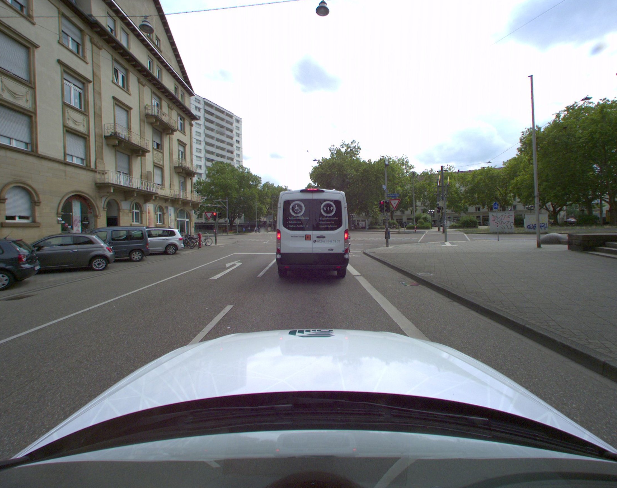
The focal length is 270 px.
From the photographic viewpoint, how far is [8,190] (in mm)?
13028

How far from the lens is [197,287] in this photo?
7302mm

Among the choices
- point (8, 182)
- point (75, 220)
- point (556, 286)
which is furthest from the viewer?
point (75, 220)

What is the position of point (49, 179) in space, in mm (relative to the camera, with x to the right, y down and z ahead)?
(-14592, -3601, 15017)

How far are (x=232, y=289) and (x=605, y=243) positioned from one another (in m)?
12.9

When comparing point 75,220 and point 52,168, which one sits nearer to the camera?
point 52,168

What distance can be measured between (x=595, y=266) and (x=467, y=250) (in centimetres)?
523

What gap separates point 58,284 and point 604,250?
59.7 feet

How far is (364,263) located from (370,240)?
14330 mm

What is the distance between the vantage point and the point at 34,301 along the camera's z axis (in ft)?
21.4

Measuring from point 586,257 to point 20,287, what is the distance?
1767 centimetres

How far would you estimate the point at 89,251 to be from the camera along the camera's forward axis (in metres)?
10.8

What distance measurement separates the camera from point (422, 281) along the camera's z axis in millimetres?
7234

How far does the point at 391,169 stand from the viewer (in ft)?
202

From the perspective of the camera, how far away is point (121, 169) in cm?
2121

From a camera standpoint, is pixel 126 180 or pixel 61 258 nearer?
pixel 61 258

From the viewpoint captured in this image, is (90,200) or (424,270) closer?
(424,270)

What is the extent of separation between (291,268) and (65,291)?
637cm

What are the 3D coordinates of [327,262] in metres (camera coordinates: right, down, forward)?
(0.50, 0.46, 7.20)

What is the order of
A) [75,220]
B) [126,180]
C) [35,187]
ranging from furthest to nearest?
[126,180] > [75,220] > [35,187]

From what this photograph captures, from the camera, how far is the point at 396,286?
6.94 metres

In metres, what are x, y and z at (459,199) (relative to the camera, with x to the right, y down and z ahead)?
(41.99, -12.22, 74.88)

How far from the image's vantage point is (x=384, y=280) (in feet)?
24.8
